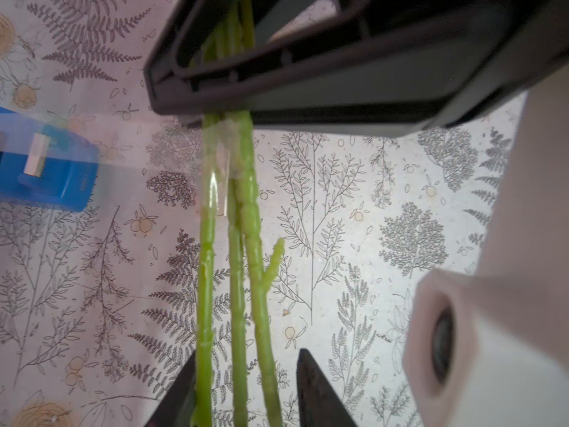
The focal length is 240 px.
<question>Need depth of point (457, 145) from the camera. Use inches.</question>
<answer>9.5</answer>
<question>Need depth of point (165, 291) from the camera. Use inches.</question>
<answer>6.6</answer>
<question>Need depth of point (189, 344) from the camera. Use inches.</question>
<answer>6.6</answer>
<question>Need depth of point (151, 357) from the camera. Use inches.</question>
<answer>6.3</answer>
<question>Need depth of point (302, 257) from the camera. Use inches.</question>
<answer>7.7</answer>
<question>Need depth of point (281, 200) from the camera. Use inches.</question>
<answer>7.8</answer>
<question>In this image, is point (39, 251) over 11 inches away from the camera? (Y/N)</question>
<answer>N.</answer>
